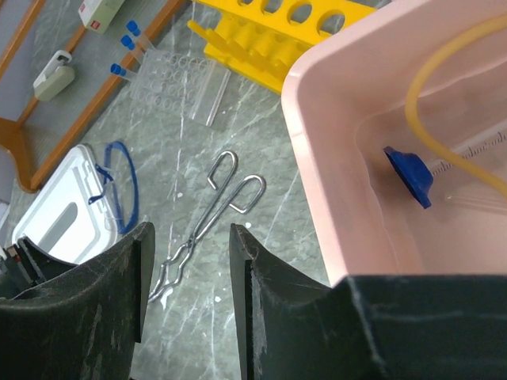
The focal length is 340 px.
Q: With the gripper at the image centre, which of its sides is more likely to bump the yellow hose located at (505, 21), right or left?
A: right
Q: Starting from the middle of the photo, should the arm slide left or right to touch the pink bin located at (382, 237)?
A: right
